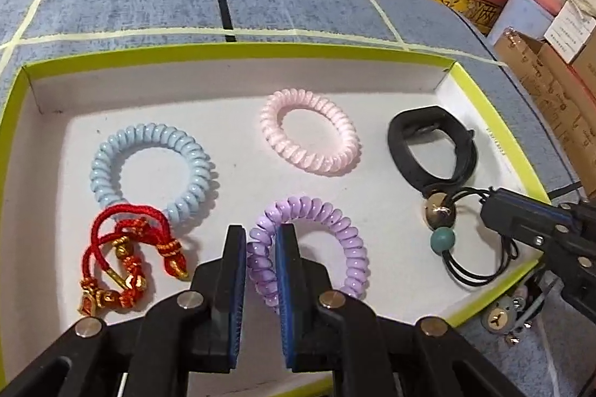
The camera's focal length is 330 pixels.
[request] To slide the pink coil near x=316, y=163 toward the black wristband, which way do I push it, right or left, from the camera's view?
[reply] right
[request] Coming at the black wristband from the same side as the pink coil: is that the left or right in the camera image?
[reply] left
